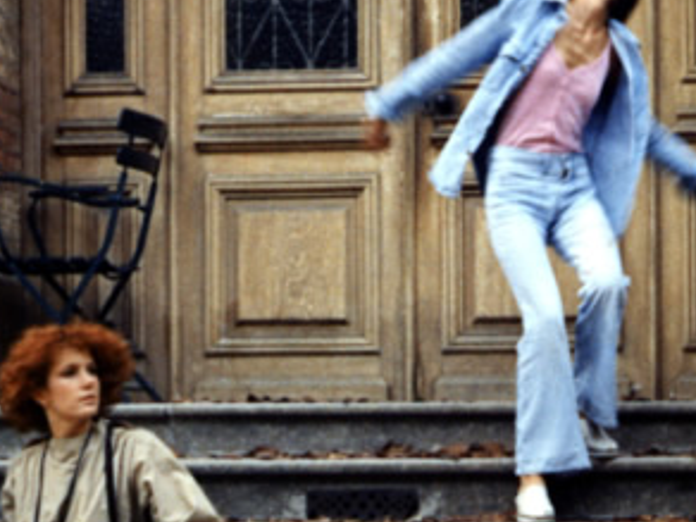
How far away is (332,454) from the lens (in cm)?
655

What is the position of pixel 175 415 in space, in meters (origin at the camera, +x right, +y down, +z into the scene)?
(-0.57, 0.52, 6.62)

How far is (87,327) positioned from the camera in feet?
18.0

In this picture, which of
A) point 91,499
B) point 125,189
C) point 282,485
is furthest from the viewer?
point 125,189

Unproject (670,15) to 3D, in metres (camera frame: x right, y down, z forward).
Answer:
(1.29, -0.98, 8.00)

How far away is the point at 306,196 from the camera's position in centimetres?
814

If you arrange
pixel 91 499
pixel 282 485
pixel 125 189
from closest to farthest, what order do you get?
1. pixel 91 499
2. pixel 282 485
3. pixel 125 189

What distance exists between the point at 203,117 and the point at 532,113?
7.15 ft

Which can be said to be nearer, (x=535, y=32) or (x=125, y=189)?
(x=535, y=32)

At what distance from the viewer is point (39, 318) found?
26.0 feet

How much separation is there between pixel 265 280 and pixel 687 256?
1691 mm

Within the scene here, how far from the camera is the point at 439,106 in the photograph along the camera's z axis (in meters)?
8.09

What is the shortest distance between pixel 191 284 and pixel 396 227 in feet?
2.86

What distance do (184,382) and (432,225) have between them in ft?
3.91

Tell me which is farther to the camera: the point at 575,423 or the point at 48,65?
the point at 48,65

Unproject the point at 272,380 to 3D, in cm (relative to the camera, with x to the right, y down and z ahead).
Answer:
(-30, 48, 805)

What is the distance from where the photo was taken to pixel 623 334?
7.93 meters

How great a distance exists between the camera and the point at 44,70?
823 cm

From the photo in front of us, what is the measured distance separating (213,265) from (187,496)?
297 cm

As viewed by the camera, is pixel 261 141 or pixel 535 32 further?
pixel 261 141

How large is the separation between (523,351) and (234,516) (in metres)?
1.06

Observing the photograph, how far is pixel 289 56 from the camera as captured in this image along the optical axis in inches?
324

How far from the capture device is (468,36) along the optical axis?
246 inches
